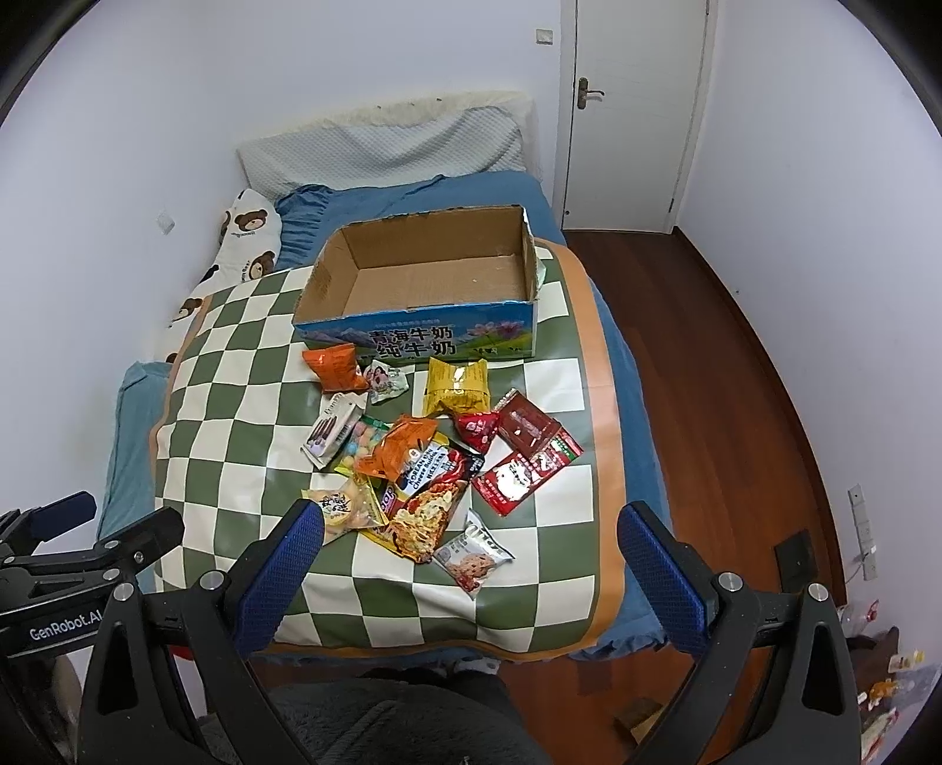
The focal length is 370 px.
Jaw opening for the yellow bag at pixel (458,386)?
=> 8.1 centimeters
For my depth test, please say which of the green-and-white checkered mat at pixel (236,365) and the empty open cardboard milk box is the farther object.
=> the green-and-white checkered mat
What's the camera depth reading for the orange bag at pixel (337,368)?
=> 47.3 centimeters
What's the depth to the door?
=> 129.7 centimeters
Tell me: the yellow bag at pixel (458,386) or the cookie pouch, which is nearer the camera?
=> the cookie pouch
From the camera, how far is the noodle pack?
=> 41.2 centimeters
